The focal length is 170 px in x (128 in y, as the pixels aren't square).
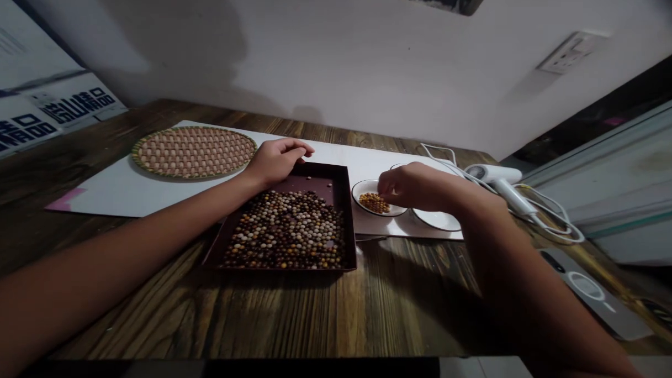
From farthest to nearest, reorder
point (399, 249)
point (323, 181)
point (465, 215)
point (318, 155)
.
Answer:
1. point (318, 155)
2. point (323, 181)
3. point (399, 249)
4. point (465, 215)

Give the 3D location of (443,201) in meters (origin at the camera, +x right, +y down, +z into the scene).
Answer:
(0.125, 0.019, 0.202)

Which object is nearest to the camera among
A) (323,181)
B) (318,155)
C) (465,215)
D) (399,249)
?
(465,215)

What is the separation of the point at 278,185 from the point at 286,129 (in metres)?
0.31

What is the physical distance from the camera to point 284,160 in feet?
0.82

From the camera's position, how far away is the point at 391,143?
0.61m

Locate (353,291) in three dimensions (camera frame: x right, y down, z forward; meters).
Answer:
(0.024, 0.191, 0.244)

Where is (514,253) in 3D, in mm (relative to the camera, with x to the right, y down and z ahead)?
(185, 89, 181)

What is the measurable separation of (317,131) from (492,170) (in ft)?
1.73

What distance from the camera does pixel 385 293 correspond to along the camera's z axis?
250 mm

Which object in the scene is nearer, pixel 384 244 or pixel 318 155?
pixel 384 244

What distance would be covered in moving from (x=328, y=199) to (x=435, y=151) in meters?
0.53

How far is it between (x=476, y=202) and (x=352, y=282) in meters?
0.21

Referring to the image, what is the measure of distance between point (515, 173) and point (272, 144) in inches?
25.74

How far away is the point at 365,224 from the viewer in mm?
323

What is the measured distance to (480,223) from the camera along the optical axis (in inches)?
7.37

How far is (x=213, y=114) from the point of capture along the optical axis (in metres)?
0.52

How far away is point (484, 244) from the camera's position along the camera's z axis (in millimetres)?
194

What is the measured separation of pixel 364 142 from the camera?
57.5cm

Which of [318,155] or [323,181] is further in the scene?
[318,155]

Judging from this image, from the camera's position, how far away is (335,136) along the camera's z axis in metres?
0.57

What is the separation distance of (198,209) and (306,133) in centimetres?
44.1
